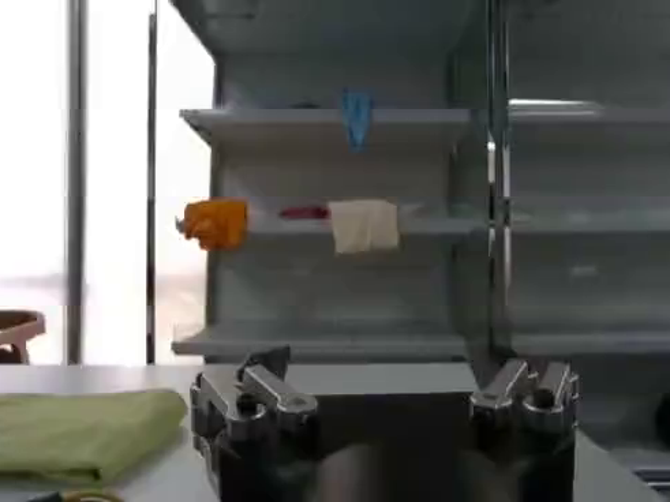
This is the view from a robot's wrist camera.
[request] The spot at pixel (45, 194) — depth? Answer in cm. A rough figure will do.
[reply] 207 cm
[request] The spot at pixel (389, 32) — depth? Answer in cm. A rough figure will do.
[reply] 158 cm
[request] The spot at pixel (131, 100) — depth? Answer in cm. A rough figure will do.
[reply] 202 cm
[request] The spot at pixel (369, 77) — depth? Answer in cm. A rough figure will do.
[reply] 174 cm
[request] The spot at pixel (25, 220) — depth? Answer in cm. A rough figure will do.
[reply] 207 cm
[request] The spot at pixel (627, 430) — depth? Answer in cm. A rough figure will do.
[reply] 147 cm
